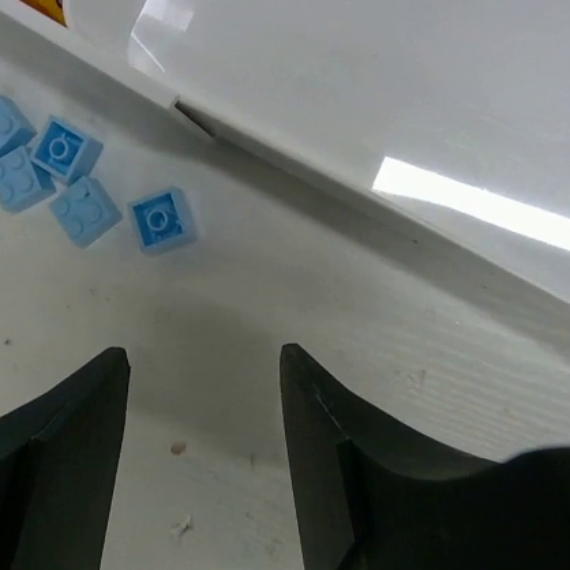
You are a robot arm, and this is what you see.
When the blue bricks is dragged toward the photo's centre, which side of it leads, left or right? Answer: right
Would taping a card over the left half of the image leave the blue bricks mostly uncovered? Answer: no
